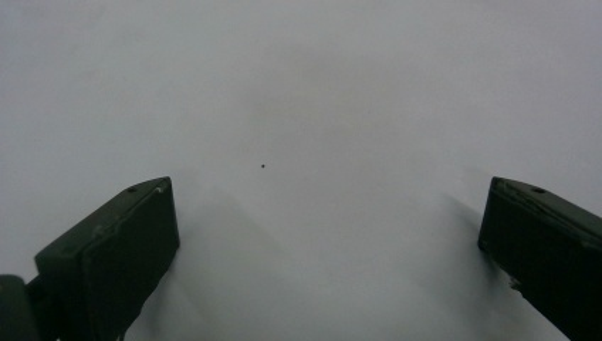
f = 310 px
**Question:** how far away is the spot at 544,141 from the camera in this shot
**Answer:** I'd estimate 11.1 centimetres.

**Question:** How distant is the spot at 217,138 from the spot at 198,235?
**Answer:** That's roughly 3.6 centimetres.

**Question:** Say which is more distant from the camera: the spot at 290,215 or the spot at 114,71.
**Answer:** My answer is the spot at 114,71.

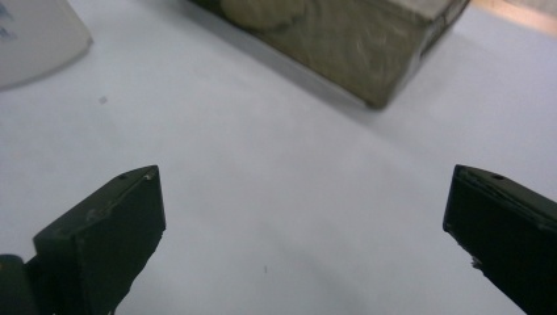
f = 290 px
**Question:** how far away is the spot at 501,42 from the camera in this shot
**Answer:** I'd estimate 27.3 centimetres.

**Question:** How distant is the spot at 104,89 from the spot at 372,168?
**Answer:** That's roughly 21.6 centimetres.

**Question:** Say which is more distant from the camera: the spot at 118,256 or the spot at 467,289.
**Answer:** My answer is the spot at 467,289.

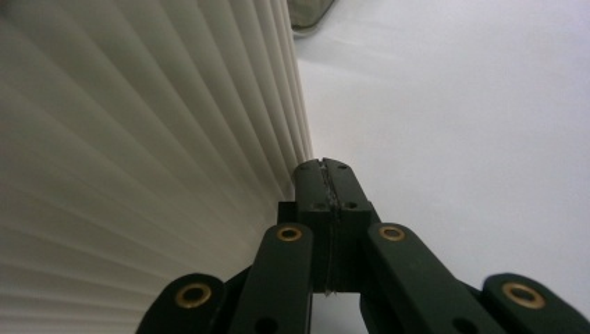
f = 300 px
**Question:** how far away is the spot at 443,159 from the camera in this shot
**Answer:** I'd estimate 13.5 centimetres.

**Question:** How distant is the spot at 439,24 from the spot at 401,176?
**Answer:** That's roughly 10.3 centimetres.

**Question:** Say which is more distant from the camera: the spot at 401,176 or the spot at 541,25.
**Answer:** My answer is the spot at 541,25.

